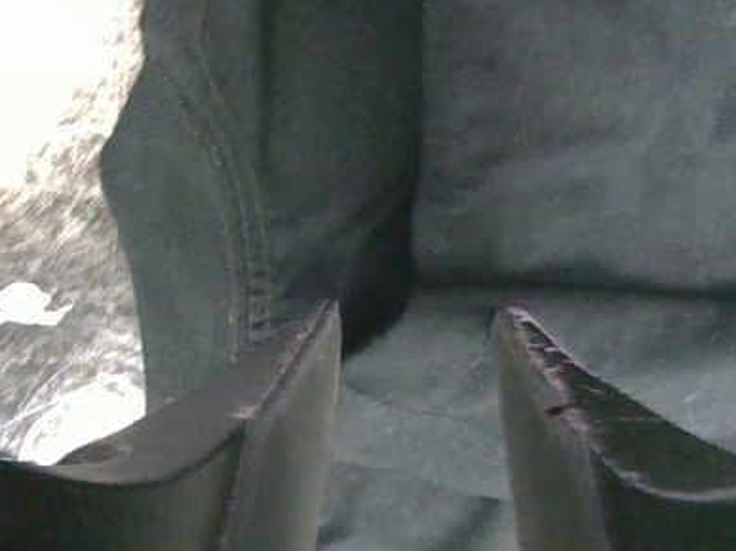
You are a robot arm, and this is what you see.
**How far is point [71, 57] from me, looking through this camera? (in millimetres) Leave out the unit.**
131

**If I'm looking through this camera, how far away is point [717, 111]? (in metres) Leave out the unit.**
0.145

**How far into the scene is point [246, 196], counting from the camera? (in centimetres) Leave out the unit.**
14.6

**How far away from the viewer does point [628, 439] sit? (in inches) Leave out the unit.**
3.0

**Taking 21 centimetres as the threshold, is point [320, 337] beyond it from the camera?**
no

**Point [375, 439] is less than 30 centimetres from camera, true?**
yes

